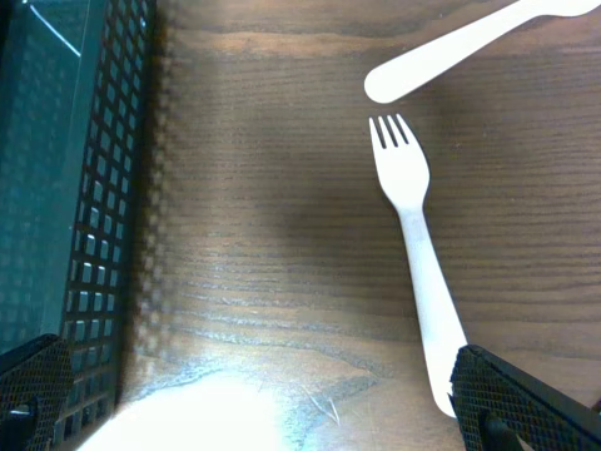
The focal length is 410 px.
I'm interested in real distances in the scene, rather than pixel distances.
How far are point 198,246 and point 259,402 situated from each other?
0.288 ft

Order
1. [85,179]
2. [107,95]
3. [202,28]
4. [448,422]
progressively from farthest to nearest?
[202,28] → [448,422] → [107,95] → [85,179]

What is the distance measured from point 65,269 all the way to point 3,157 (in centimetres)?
14.7

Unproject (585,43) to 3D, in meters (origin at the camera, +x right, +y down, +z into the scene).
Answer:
(0.158, -0.102, 0.243)

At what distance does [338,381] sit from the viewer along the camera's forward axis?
207 millimetres

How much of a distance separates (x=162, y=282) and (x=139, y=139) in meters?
0.083

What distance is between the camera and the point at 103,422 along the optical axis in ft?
0.620

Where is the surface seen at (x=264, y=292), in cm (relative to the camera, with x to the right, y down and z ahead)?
(-1.9, 3.6, 21.6)

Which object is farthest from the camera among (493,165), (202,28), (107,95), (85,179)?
(202,28)

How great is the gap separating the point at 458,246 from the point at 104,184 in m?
0.179

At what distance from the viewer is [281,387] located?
0.677ft

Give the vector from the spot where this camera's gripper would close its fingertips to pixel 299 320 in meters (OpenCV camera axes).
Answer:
(0.009, 0.015, 0.119)

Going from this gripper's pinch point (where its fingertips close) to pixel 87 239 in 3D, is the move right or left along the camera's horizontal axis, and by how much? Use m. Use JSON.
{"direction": "left", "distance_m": 0.080}

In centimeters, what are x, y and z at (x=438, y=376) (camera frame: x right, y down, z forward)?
(6.6, 7.3, 20.4)

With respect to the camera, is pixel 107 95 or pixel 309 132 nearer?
pixel 107 95

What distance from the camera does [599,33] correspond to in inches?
9.62

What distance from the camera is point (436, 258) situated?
219 millimetres

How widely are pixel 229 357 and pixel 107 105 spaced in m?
0.138

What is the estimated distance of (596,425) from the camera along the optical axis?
6.6cm

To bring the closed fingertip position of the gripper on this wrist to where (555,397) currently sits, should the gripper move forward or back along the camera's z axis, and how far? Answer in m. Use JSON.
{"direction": "back", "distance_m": 0.021}

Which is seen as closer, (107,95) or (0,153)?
(107,95)

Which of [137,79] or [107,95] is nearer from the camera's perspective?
[107,95]

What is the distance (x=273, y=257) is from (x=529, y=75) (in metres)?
0.175

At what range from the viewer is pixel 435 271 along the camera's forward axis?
216mm

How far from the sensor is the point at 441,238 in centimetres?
22.1

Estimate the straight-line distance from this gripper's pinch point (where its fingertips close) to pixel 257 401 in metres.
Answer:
0.124

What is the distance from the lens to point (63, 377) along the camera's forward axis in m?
0.092
